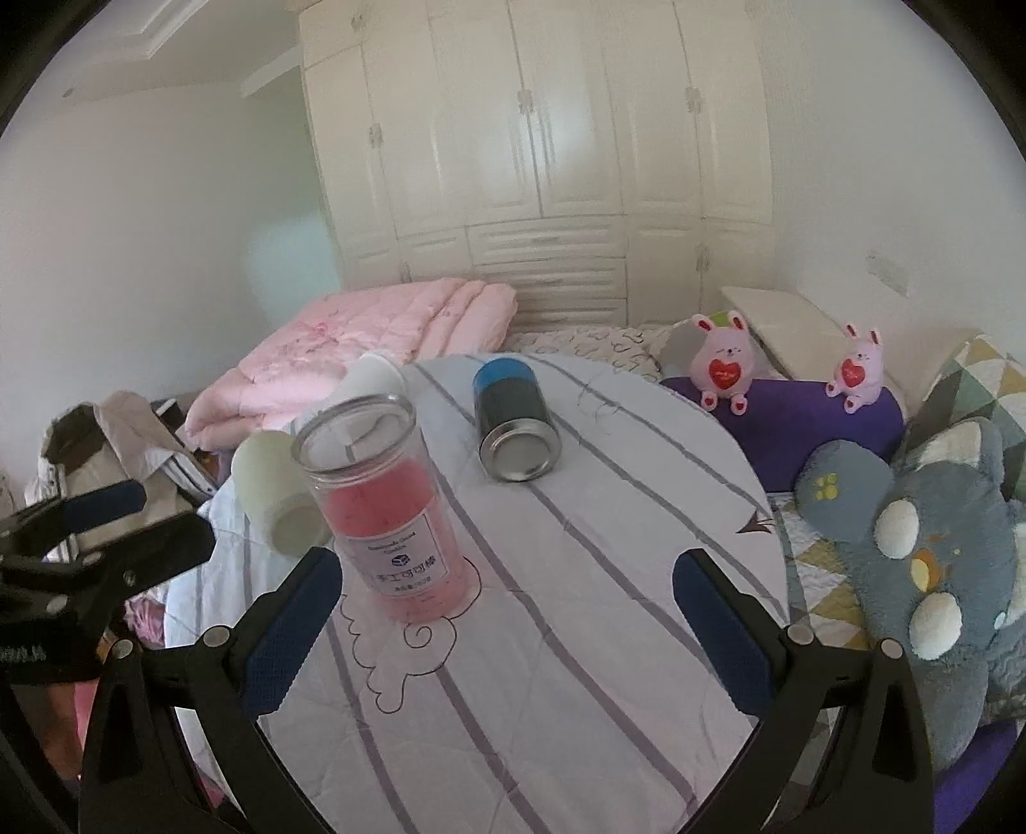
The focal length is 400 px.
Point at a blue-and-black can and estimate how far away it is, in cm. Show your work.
Position in the image: (521, 447)
Endpoints: (479, 432), (546, 406)
Apparent size = √((546 − 479)² + (432 − 406)²) = 72 px
Actual size ≈ 5.7 cm
Depth = focal length × actual size / apparent size = 400 × 5.7 / 72 = 31.7 cm
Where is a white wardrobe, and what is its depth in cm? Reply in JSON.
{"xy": [575, 151], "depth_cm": 147.9}
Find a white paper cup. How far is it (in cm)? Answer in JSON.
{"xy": [272, 491], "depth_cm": 26.6}
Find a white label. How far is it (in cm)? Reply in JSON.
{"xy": [401, 562], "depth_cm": 19.7}
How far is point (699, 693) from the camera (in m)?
0.164
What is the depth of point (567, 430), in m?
0.373
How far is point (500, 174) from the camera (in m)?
1.622
